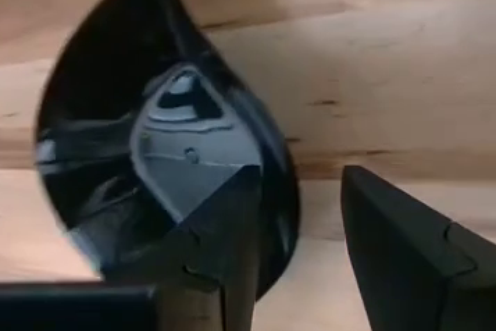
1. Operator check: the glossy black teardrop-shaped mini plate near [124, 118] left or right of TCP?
Left!
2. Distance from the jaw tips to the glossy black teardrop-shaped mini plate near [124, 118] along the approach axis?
The glossy black teardrop-shaped mini plate near [124, 118]: 1.6 cm.
